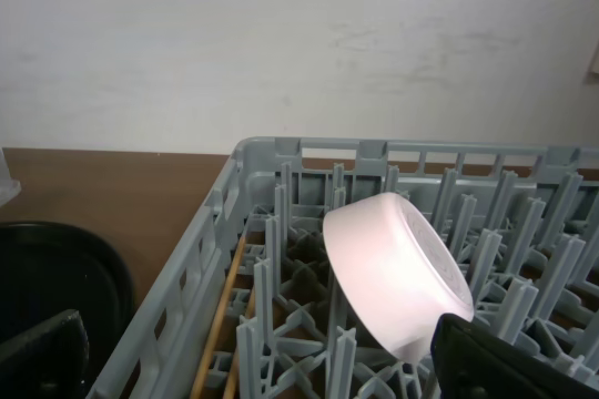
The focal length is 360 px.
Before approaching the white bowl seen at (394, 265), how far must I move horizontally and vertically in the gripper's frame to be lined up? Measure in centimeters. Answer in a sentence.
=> Go 8.2 centimetres to the right and 5.3 centimetres down.
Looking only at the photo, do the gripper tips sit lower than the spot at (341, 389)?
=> No.
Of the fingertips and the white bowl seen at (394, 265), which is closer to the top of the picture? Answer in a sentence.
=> The white bowl seen at (394, 265) is closer to the top edge than the fingertips.
